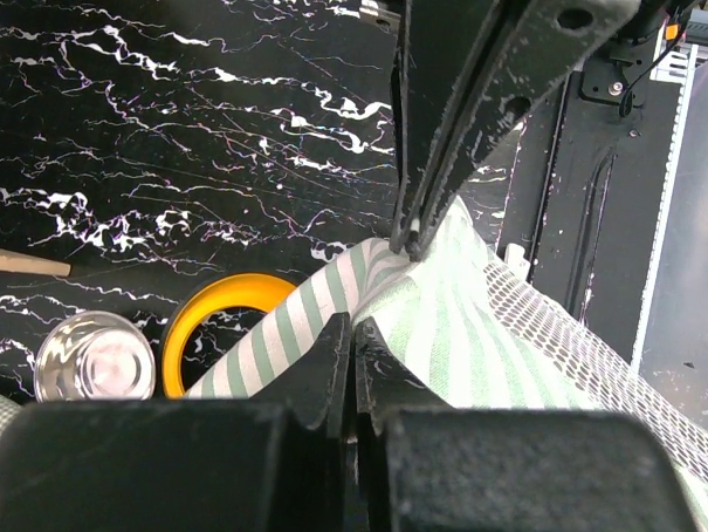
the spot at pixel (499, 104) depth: 0.133 meters
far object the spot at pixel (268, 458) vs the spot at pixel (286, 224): the spot at pixel (286, 224)
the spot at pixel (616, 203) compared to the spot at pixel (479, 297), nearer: the spot at pixel (479, 297)
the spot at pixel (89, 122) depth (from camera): 0.561 meters
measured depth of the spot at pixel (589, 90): 0.505 meters
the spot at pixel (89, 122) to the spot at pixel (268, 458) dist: 0.646 meters
